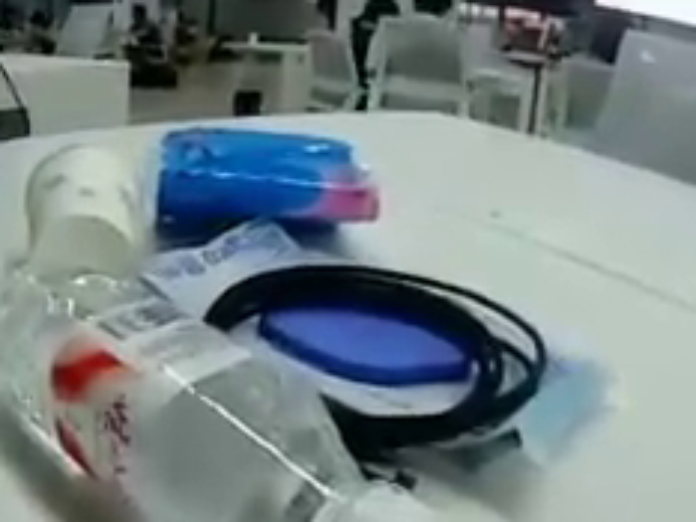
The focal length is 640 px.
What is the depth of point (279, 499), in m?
0.149
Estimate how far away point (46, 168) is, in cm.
33.3
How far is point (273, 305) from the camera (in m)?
0.282
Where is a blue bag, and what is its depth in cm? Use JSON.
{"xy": [264, 174], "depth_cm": 36.8}
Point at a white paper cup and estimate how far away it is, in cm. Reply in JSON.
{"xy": [82, 207], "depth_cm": 29.4}
